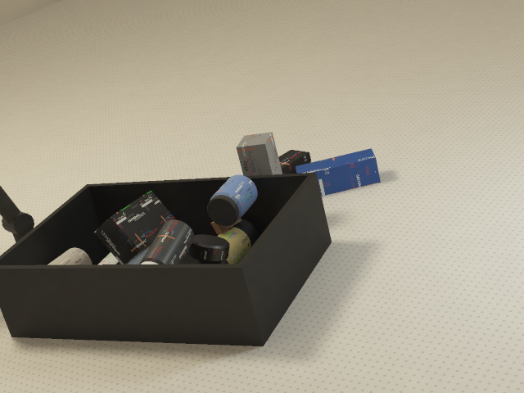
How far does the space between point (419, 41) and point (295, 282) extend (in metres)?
1.69

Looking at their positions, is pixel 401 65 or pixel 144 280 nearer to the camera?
pixel 144 280

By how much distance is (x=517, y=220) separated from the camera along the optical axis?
197.7cm

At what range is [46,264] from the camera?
211.5cm

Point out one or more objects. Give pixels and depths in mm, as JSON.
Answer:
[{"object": "box", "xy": [133, 227], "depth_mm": 1945}, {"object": "can", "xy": [209, 248], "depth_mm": 1910}]

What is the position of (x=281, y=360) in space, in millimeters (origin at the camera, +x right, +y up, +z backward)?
(35, -296, -1703)

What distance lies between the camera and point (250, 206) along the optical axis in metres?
2.11

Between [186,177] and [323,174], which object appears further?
[186,177]

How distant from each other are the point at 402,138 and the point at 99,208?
0.83m

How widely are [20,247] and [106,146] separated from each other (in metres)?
1.07

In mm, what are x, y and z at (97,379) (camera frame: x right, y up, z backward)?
(-311, -346, -1788)

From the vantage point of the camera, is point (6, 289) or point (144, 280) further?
point (6, 289)

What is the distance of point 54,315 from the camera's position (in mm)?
1941

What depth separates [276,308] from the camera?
1.82 m

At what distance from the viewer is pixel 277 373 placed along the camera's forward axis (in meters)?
1.67

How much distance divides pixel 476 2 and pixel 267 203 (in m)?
1.93

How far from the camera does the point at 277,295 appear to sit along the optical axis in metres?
1.82

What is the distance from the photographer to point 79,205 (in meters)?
2.23
